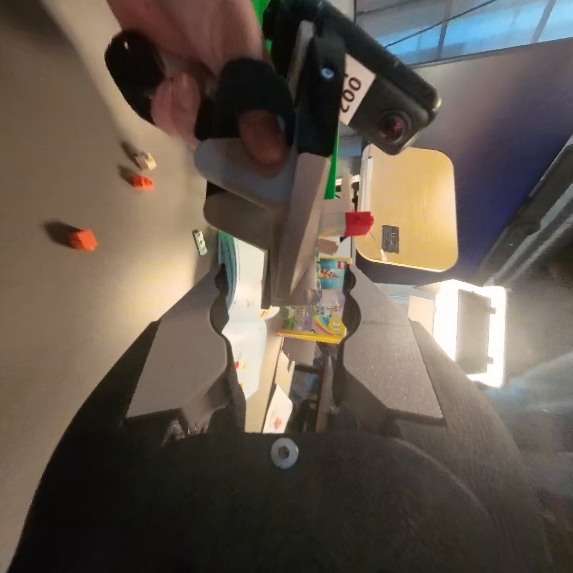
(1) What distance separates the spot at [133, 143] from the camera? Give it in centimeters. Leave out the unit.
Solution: 17.3
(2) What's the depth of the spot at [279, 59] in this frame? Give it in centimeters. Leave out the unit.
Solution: 16.1
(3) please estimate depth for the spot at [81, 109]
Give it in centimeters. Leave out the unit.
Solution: 14.1
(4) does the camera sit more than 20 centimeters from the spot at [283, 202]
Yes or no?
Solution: No
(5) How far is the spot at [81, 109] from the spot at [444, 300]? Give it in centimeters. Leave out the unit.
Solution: 80.4
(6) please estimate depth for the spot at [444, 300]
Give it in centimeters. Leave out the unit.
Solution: 68.8
